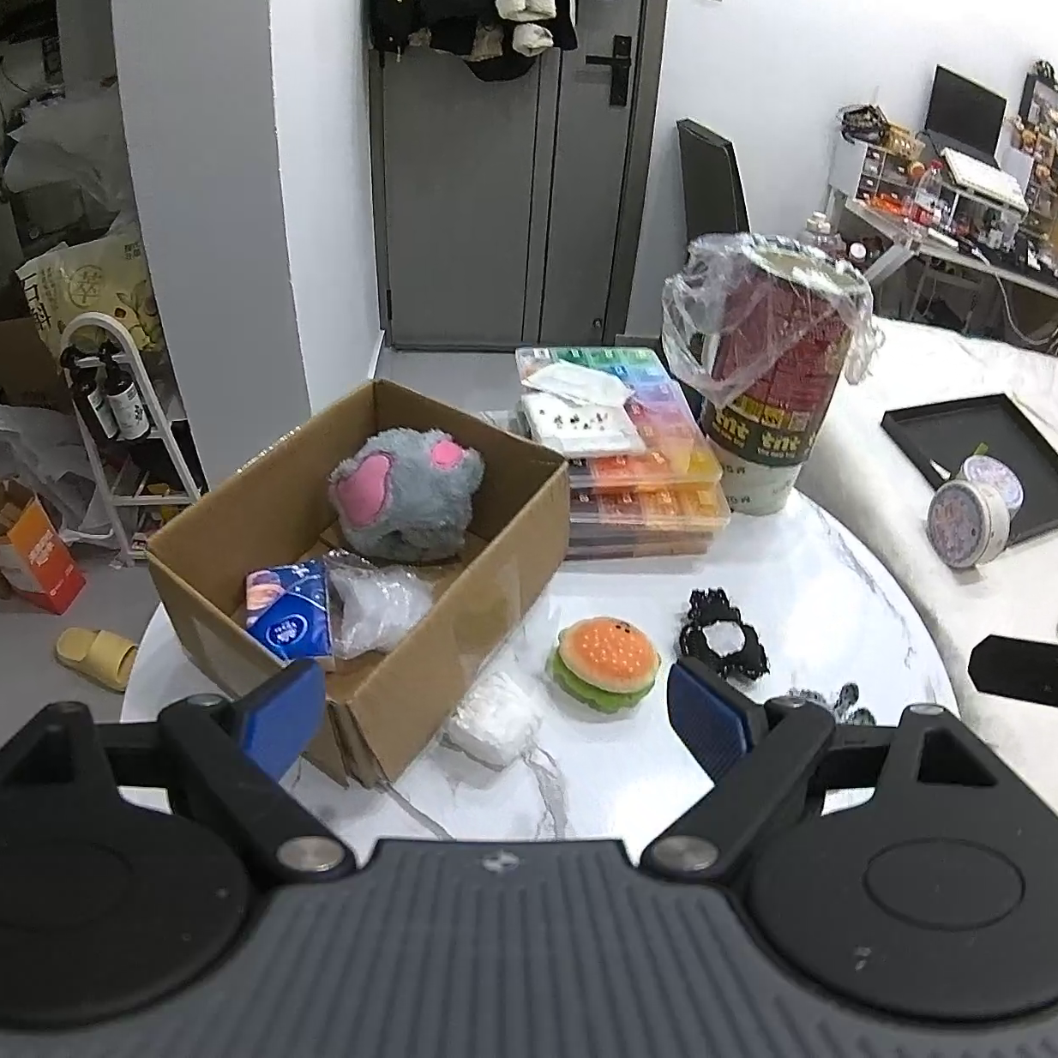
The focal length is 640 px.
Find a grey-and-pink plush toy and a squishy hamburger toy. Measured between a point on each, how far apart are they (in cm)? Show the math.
Grey-and-pink plush toy: at (402, 495), depth ≈ 36.9 cm
Squishy hamburger toy: at (602, 661), depth ≈ 35.0 cm
Gap across the image ≈ 14.8 cm
Depth gap = 36.9 - 35.0 = 1.9 cm
Straight-line distance = √(gap across the image² + depth gap²) = √(14.8² + 1.9²) = 14.9 cm
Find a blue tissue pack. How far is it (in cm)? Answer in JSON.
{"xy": [292, 626], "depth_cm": 35.3}
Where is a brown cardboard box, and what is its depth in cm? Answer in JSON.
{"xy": [387, 703], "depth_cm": 27.4}
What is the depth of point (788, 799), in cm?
7.1
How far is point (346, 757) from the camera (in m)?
0.284
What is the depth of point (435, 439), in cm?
39.2
